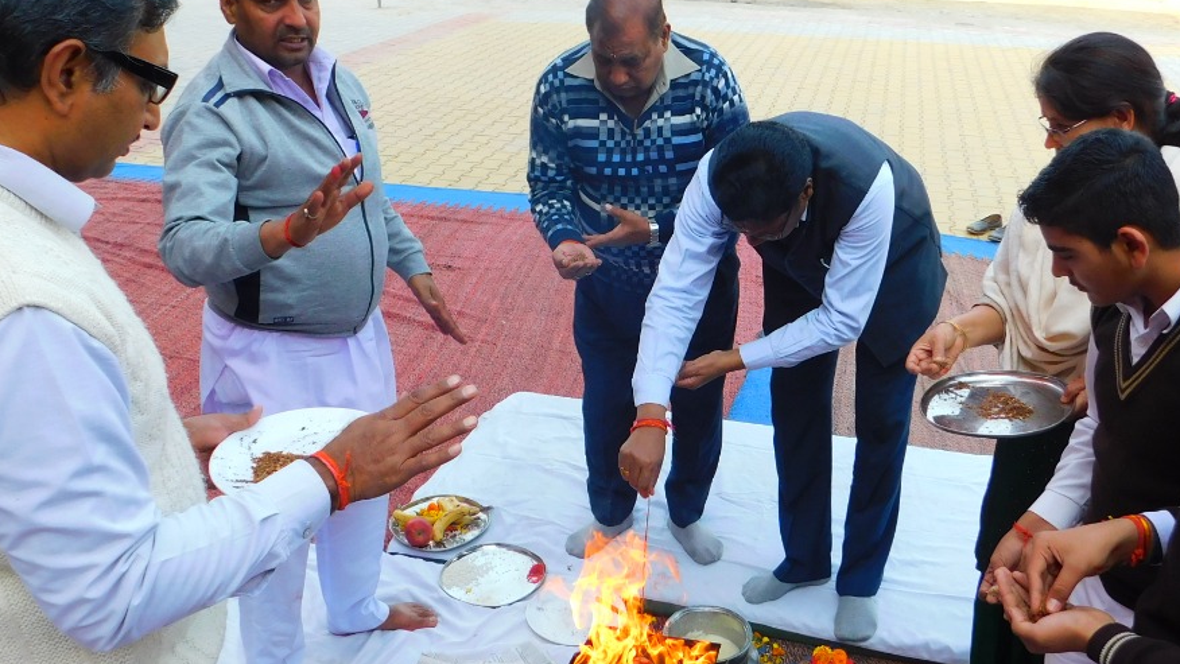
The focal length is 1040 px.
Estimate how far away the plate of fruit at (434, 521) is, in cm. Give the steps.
Edge pixels: (389, 525), (489, 525)
Actual size ≈ 36.0 cm
Size in pixels = 489 − 389 = 100 px
Distance = focal length × actual size ÷ size in pixels = 1040 × 36.0 ÷ 100 = 374.4 cm
